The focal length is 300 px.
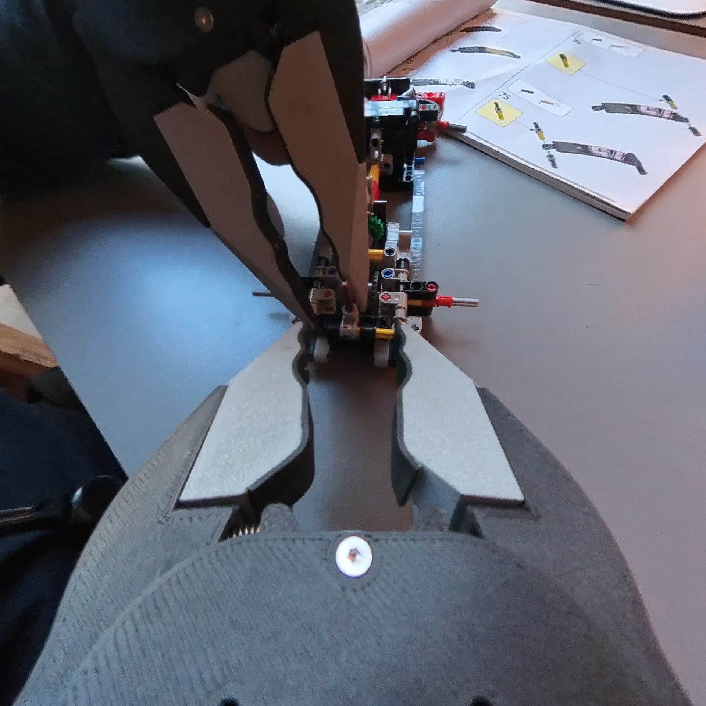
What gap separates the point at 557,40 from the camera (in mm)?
283

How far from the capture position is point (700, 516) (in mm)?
131

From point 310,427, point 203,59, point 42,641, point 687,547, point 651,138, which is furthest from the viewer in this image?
point 651,138

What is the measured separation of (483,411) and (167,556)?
80 millimetres

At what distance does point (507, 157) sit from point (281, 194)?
0.592 ft

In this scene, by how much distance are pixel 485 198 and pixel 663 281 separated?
12.1 centimetres

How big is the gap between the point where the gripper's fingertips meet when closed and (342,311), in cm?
1.1

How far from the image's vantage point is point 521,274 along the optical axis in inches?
7.48

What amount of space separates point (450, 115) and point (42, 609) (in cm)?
42.9

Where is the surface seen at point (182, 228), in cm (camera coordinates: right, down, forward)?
(-13.8, -10.1, 24.0)

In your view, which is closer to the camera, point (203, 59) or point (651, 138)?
point (203, 59)

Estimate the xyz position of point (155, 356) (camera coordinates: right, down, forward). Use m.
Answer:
(-0.129, 0.002, 0.193)

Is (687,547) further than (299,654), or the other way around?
(687,547)

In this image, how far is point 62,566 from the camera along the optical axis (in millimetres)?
164

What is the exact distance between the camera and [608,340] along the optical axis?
16.7 cm

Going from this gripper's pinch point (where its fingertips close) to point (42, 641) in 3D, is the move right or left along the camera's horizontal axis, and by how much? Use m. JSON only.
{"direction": "left", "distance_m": 0.157}

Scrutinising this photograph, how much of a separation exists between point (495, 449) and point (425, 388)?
0.027 meters

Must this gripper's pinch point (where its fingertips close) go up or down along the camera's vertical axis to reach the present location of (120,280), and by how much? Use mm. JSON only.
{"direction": "up", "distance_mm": 40}

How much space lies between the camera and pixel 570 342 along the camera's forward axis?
0.169 metres

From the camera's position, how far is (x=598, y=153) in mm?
222

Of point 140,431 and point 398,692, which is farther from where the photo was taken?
point 140,431

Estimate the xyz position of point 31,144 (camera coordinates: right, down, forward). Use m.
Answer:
(-0.251, -0.162, 0.231)

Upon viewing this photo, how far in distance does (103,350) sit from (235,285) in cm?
9.7

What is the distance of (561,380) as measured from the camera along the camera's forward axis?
16.1cm

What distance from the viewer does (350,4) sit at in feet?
0.315

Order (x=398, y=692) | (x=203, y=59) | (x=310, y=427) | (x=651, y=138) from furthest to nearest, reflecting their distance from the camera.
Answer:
(x=651, y=138)
(x=203, y=59)
(x=310, y=427)
(x=398, y=692)

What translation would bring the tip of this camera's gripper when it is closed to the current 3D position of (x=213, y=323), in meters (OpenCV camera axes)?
(-0.094, -0.006, 0.047)
